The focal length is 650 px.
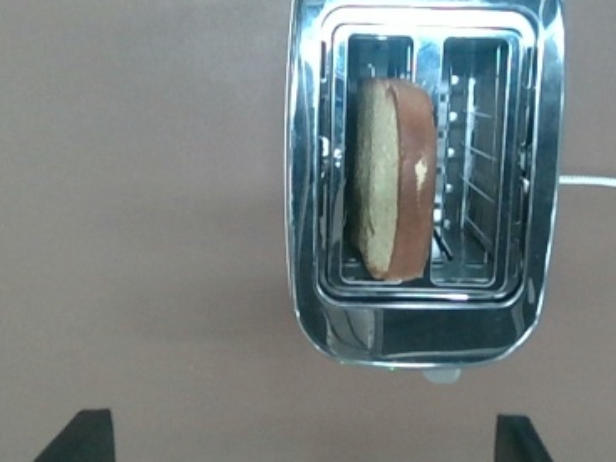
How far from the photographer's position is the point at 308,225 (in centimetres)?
36.8

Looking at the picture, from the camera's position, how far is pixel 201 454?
608 millimetres

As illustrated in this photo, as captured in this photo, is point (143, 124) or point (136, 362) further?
point (136, 362)

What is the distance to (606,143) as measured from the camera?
52.3cm

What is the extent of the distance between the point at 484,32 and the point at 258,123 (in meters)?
0.242

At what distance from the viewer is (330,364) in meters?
0.582

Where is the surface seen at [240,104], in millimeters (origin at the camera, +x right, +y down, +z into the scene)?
(-55, -105, 536)

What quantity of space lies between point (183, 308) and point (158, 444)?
0.132 metres

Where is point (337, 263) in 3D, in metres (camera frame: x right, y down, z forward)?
(0.017, 0.018, 0.375)

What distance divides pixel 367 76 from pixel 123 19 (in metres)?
0.249

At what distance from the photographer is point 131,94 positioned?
1.771ft

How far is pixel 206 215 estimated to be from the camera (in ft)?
1.832

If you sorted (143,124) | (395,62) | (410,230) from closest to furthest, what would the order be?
(410,230) < (395,62) < (143,124)

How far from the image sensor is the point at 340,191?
36.5cm

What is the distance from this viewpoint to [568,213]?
53.8 centimetres

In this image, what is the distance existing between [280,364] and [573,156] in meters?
0.310

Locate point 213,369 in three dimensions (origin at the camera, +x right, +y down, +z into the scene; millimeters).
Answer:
(-83, 122, 589)

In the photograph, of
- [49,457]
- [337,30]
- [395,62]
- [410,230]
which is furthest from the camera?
[395,62]

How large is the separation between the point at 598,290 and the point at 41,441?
1.697 ft

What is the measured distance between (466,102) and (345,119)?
0.119 meters

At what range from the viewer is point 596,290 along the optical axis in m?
0.551

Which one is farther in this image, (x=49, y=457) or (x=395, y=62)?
(x=395, y=62)
